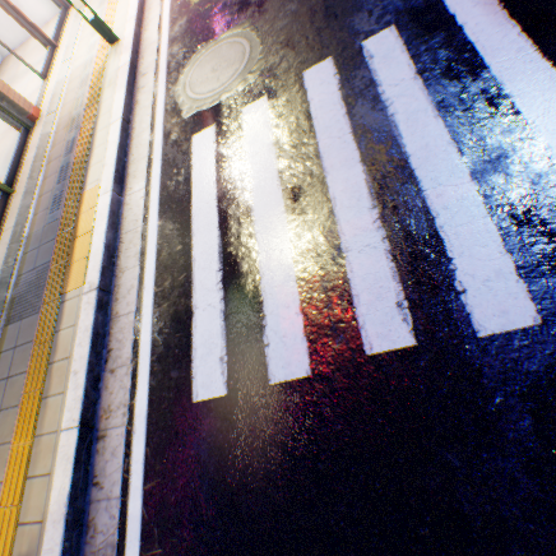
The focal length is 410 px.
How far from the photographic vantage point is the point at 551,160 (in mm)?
2839

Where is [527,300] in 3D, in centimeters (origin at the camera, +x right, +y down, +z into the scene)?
(148, 12, 260)

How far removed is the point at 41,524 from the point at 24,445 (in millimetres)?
770

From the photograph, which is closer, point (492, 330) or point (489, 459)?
point (489, 459)

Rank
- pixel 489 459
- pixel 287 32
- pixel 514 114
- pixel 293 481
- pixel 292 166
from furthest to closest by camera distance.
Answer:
pixel 287 32 → pixel 292 166 → pixel 514 114 → pixel 293 481 → pixel 489 459

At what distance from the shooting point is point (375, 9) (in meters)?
4.21

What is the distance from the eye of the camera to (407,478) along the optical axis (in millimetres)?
2546

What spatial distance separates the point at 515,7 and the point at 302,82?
6.37 ft

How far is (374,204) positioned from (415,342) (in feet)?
3.76

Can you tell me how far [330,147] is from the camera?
12.4 feet

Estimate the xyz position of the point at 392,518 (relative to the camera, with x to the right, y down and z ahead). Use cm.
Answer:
(63, 135, 251)

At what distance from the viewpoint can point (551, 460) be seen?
2.30 m

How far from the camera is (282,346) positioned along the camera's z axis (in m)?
3.23

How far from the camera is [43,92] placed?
7485 mm

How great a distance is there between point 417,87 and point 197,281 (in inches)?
105

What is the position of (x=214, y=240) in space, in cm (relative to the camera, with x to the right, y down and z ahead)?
(-64, -39, 401)

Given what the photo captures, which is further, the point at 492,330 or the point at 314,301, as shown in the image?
the point at 314,301

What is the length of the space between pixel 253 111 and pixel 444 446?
3.71 meters

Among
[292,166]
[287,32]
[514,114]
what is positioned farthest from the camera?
[287,32]

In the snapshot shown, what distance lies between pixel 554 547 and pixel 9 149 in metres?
8.96

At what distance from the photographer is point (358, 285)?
3.13m

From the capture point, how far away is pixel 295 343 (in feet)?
10.5

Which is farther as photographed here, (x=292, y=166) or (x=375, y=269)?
(x=292, y=166)
